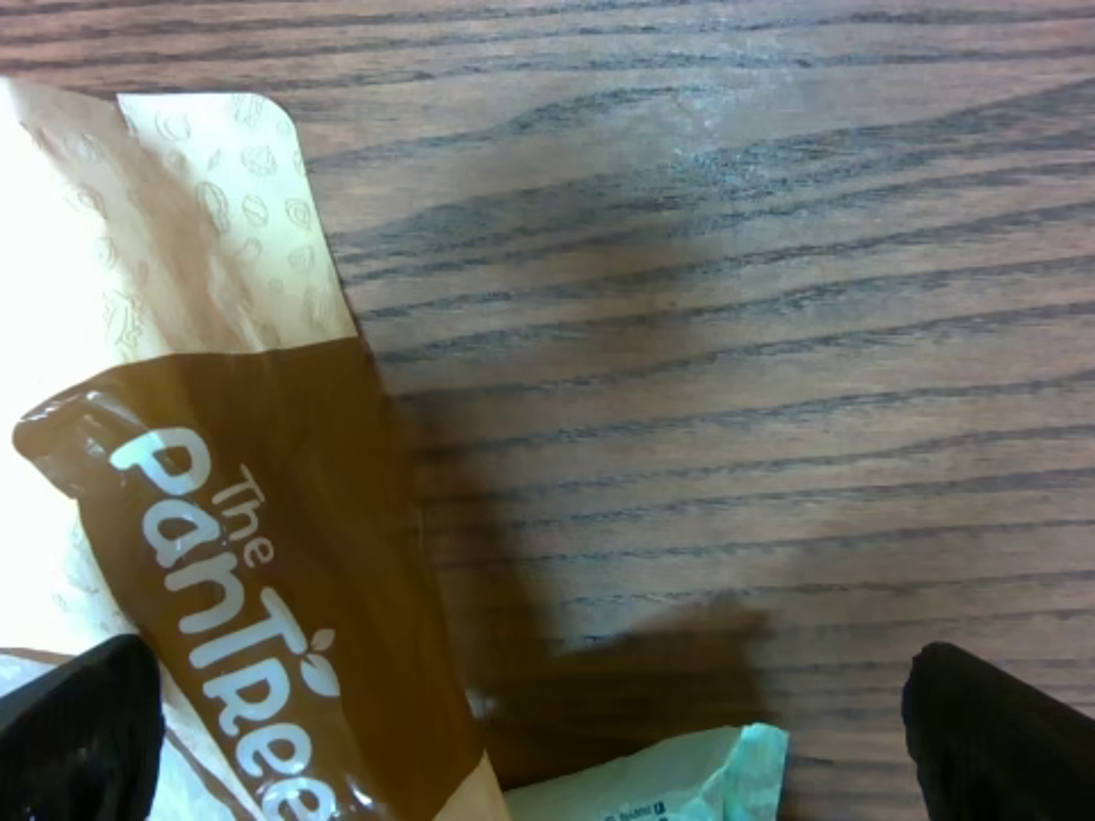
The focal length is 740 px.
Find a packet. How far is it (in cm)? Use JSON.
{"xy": [119, 470], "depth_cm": 9.0}
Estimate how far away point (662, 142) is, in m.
0.13
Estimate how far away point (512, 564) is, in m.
0.14
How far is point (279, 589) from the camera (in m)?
0.09
